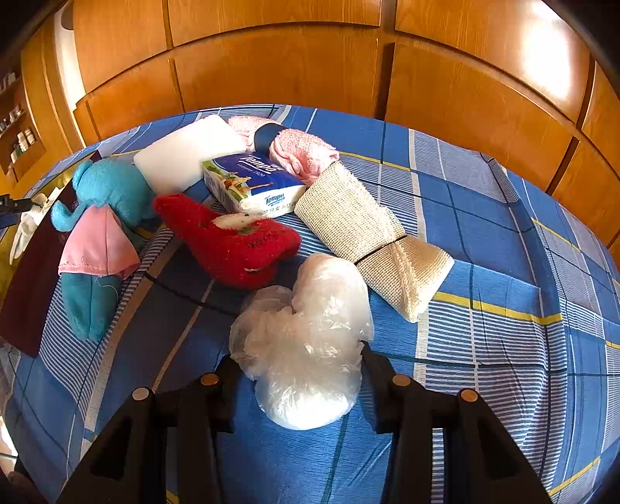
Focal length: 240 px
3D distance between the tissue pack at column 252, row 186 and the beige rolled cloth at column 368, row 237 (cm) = 7.9
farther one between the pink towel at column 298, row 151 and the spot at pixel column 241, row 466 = pink towel at column 298, row 151
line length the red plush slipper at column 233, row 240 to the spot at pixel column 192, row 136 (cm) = 14.5
